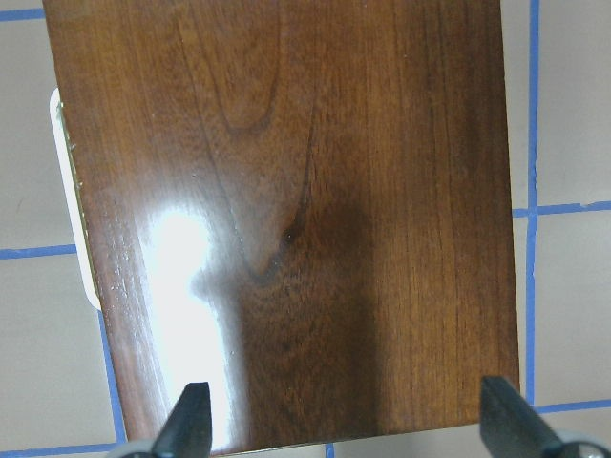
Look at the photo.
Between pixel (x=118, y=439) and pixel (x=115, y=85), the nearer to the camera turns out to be pixel (x=115, y=85).
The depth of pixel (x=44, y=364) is 501 mm.
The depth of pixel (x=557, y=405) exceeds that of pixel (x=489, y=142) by 262 mm.
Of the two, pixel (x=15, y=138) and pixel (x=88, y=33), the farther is pixel (x=15, y=138).
